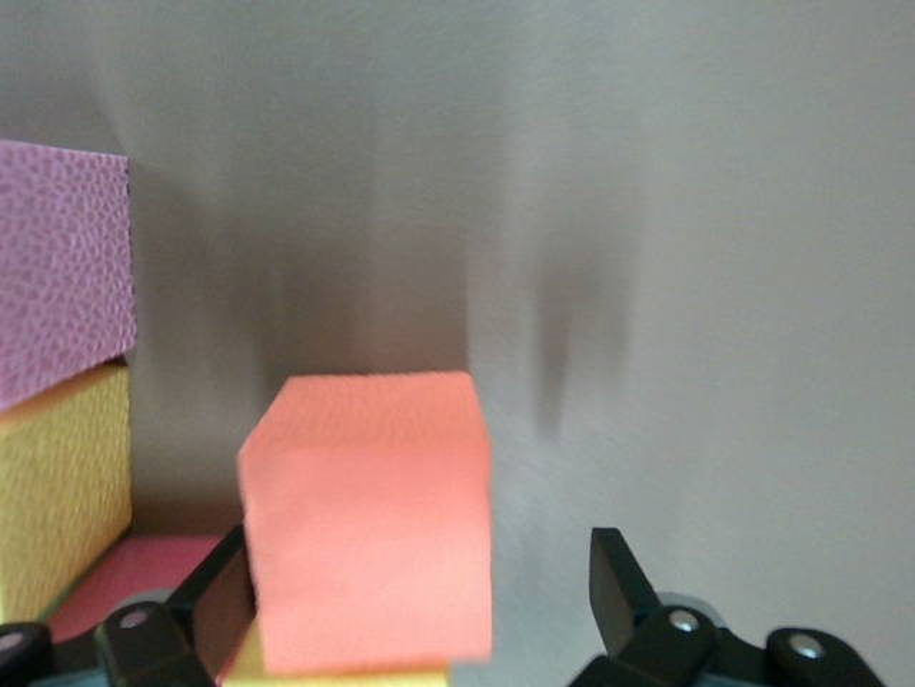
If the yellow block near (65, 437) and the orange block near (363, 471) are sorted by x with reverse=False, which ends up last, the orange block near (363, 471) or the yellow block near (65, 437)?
The orange block.
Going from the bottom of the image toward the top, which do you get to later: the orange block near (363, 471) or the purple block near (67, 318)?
The purple block.
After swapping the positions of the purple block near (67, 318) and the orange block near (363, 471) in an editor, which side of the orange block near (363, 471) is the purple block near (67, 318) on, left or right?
Right.
